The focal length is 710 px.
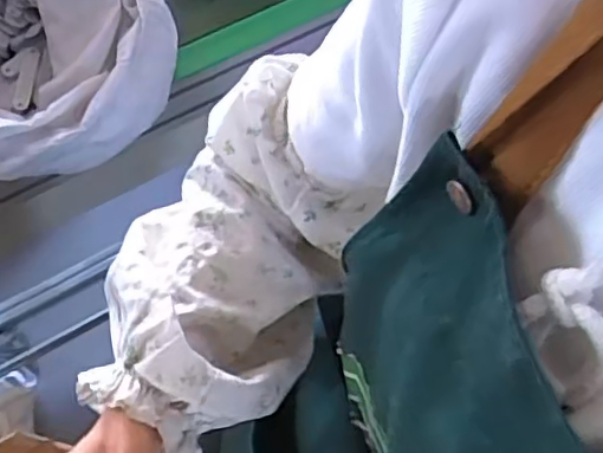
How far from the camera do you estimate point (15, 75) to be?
2.418 feet

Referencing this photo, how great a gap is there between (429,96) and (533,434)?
4.24 inches

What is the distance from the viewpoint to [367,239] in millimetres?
303

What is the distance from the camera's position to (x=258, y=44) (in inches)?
32.89

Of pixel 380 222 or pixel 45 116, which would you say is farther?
pixel 45 116

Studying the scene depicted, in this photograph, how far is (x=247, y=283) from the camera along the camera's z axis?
0.390 metres

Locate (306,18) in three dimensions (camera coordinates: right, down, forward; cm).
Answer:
(0.4, -24.6, 85.3)

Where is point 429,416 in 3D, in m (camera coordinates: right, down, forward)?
(0.044, 0.068, 0.268)

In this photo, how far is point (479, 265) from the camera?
0.766ft

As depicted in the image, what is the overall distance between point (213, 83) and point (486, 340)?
64.5cm

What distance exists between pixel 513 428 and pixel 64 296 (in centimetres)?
128.2

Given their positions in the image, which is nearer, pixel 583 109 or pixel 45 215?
pixel 583 109

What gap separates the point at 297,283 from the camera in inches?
16.10

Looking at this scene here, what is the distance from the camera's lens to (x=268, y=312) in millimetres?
395

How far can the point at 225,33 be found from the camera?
82.8 centimetres

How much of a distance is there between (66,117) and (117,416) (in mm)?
382

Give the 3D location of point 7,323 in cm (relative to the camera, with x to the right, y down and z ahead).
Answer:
(-57.7, 19.3, 133.2)

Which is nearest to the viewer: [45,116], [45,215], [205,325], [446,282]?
[446,282]

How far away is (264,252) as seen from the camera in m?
0.395

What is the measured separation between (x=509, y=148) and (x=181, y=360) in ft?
0.593

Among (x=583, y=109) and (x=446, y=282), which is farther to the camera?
(x=446, y=282)

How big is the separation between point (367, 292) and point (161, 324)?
0.100 meters

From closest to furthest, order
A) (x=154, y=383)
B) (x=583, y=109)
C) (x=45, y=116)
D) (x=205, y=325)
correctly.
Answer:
(x=583, y=109) < (x=154, y=383) < (x=205, y=325) < (x=45, y=116)
